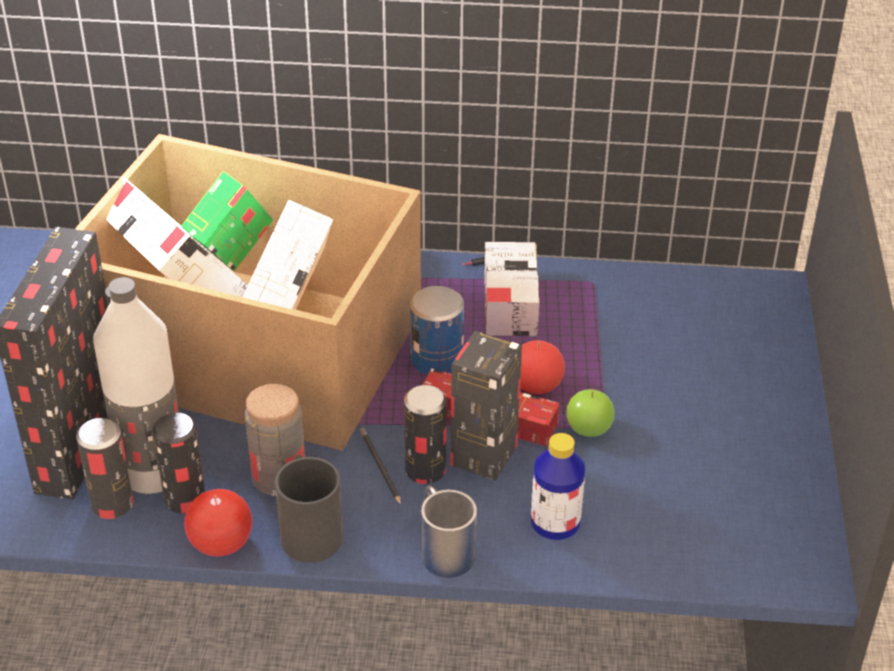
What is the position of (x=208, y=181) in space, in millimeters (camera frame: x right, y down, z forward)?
(-345, -222, 2234)

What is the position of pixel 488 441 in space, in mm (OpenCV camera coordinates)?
(53, 135, 1978)

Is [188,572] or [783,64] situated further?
[783,64]

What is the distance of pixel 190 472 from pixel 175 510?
7.0 cm

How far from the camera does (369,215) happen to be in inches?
85.45

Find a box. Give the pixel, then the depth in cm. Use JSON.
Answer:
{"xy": [290, 257], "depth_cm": 201.5}

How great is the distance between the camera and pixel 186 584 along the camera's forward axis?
2845 mm

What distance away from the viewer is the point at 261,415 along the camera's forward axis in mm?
1907

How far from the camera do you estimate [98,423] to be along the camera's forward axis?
6.246 ft

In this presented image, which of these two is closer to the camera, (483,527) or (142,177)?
(483,527)

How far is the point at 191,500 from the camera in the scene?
195.7cm

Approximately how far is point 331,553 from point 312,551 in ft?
0.097

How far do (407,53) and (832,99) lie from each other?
6.722 ft

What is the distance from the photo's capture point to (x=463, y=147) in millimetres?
2469

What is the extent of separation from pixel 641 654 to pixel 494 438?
0.923m

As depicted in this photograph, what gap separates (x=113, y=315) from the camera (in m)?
1.836

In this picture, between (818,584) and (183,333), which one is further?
(183,333)

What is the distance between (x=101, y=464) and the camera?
6.215 feet
